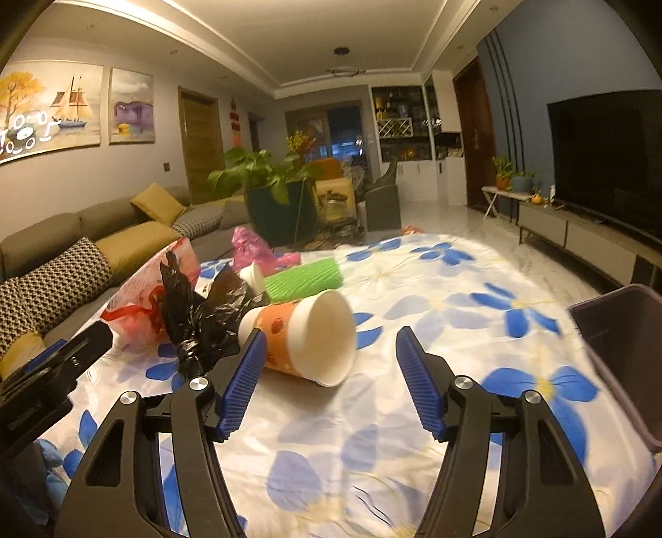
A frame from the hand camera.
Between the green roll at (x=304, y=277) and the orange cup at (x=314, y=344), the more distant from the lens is the green roll.
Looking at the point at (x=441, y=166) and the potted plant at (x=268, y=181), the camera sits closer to the potted plant at (x=268, y=181).
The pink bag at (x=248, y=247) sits 38.7 cm from the camera.
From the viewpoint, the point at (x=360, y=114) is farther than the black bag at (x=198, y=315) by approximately 413.1 cm.
